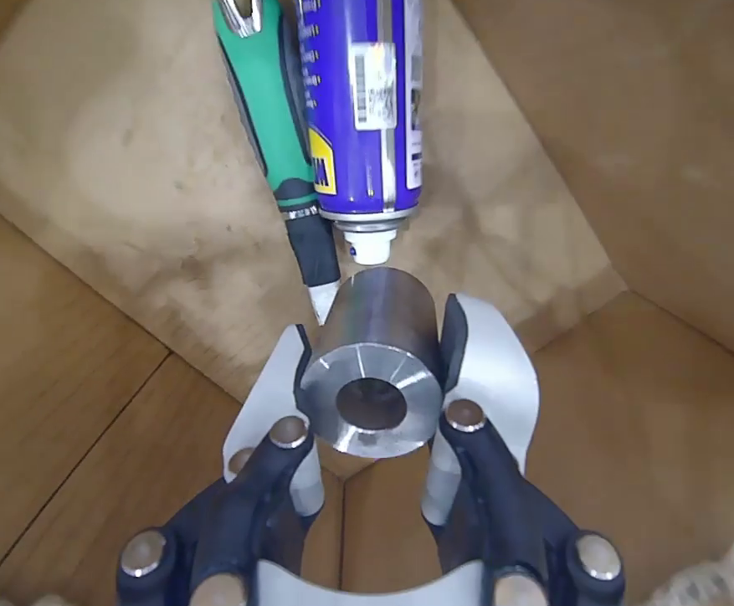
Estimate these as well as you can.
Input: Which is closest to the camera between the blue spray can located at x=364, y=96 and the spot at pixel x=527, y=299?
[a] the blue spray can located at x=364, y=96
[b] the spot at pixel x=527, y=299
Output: [a]
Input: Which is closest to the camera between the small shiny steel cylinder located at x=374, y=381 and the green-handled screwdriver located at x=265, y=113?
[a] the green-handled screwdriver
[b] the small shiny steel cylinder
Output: [b]
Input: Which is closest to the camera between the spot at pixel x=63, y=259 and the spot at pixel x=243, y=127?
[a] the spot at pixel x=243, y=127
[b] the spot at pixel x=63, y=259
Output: [a]
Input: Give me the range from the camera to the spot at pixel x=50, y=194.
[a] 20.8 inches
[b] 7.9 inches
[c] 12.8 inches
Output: [b]
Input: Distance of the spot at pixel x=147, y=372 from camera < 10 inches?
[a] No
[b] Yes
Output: [b]
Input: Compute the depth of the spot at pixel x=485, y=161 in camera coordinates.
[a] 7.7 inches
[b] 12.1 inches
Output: [a]
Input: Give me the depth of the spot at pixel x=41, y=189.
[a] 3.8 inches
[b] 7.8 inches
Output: [b]
